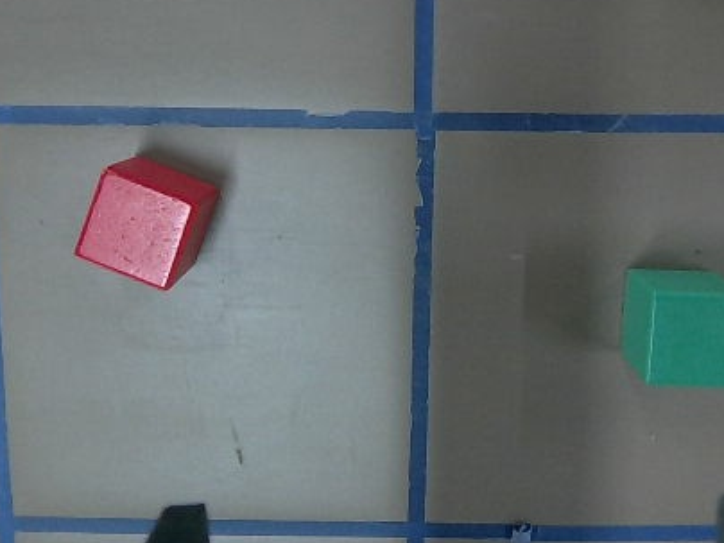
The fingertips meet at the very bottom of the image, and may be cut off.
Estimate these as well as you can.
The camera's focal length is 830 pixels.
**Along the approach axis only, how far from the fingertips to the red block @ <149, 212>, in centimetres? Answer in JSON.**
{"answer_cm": 25.4}

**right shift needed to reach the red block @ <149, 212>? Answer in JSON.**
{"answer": false}

